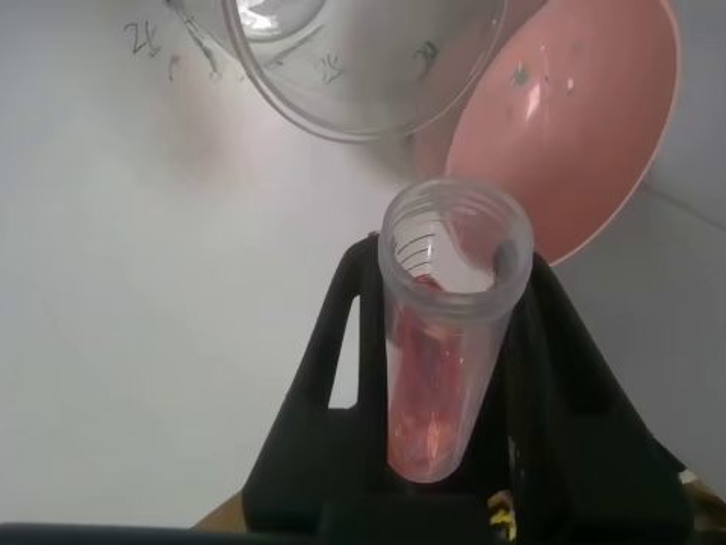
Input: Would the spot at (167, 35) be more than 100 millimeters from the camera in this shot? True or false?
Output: True.
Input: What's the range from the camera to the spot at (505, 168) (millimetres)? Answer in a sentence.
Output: It's roughly 304 millimeters from the lens.
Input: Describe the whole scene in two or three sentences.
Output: A black gripper is holding an open, clear plastic tube with something red inside it. Behind it, a clear round container and a pink bowl rest on a pale surface. Some handwritten dark marks can be seen near the clear container.
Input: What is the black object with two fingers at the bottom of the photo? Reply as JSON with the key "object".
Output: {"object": "gripper"}
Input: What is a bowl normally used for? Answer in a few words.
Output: Holding food or other contents
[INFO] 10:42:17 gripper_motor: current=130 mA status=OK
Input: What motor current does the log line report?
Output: The log line reports a motor current of 130 mA.
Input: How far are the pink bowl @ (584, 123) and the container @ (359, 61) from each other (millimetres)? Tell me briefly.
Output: ~142 millimeters
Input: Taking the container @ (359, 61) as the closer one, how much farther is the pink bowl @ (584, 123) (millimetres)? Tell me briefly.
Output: 46 millimeters, approximately.
